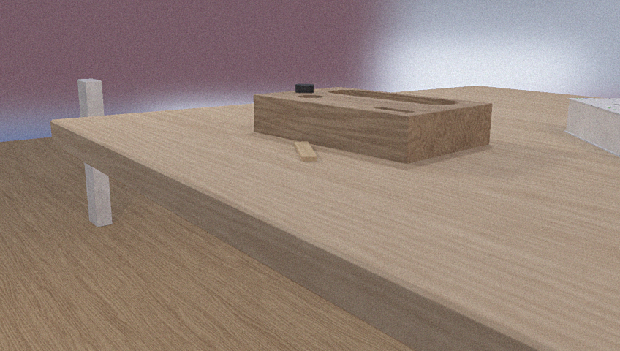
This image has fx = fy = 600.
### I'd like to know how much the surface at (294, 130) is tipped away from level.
about 90°

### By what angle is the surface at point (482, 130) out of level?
about 90°

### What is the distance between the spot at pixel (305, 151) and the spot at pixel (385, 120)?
about 72 millimeters

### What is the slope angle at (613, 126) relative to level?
about 90°

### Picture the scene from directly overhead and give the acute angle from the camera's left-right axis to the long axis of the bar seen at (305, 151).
about 83°

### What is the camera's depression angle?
about 14°

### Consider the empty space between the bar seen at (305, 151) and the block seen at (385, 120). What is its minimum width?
about 8 millimeters

